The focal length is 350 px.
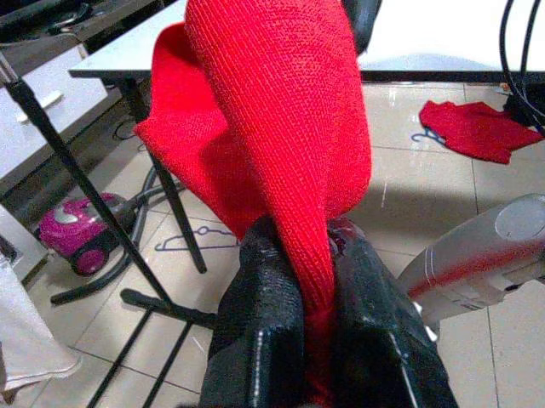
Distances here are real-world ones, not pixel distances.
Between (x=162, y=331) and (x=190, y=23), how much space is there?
3.399ft

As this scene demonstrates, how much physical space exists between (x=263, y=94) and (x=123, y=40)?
76.6 cm

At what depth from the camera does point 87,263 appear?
3.652 feet

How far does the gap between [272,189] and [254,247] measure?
0.040ft

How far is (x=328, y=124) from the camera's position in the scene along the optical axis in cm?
7.2

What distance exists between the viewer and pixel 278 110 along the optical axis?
66 millimetres

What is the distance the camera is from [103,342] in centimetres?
99.2

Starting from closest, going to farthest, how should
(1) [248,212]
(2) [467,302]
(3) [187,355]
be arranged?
(1) [248,212], (2) [467,302], (3) [187,355]

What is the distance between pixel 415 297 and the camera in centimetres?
45.4

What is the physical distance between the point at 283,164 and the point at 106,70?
0.668 metres

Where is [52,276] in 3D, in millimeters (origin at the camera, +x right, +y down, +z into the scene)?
(-747, 247, 1165)

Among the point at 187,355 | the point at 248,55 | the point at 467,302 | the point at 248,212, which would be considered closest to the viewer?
the point at 248,55

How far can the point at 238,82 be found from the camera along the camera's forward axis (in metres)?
0.067

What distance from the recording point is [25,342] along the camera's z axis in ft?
1.533

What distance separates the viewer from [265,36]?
67 millimetres

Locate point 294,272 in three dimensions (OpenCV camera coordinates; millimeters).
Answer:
(4, 13, 64)

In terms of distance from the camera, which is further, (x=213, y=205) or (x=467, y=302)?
(x=467, y=302)

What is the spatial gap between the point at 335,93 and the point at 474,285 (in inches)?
15.51

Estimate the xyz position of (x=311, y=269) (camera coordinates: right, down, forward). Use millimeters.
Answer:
(7, 12, 63)

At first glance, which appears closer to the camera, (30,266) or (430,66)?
(430,66)

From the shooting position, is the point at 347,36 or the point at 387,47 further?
the point at 387,47

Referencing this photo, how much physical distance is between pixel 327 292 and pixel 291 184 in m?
0.021

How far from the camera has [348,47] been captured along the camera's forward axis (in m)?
0.085
